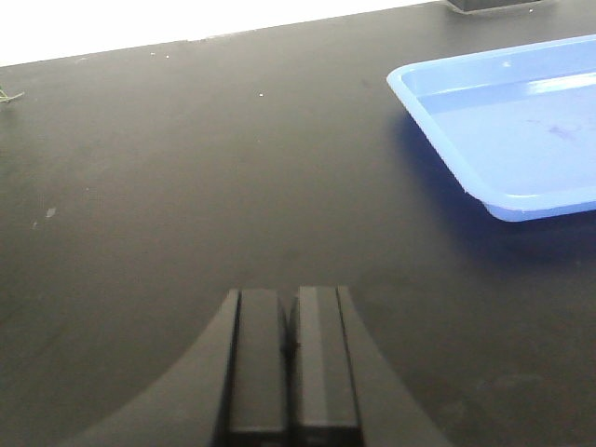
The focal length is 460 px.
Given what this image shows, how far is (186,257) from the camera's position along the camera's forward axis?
0.332 m

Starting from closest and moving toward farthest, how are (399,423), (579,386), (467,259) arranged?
(399,423), (579,386), (467,259)

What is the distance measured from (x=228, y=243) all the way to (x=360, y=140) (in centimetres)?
17.3

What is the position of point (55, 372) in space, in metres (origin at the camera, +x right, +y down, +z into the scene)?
(-0.134, 0.097, 0.265)

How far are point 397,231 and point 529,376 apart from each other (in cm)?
12.4

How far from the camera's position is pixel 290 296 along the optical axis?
0.289 metres

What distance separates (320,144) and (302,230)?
0.126 m

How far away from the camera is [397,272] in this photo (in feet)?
0.964

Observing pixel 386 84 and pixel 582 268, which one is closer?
pixel 582 268

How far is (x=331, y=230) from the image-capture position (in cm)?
33.5

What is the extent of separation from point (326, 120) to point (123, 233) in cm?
23.2

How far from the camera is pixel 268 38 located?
2.385 feet

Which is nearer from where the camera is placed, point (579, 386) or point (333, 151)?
point (579, 386)

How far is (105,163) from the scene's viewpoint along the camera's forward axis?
0.464 meters

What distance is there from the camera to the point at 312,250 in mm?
320

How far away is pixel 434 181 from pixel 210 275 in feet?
0.621

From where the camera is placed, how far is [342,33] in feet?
2.312

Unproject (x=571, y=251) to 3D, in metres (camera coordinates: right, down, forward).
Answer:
(0.175, 0.030, 0.288)

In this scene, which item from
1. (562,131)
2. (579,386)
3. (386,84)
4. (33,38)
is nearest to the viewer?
(579,386)

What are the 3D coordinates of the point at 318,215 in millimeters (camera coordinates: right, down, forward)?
(23, 9, 352)

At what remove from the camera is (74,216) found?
1.290ft

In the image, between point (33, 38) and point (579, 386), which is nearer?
point (579, 386)
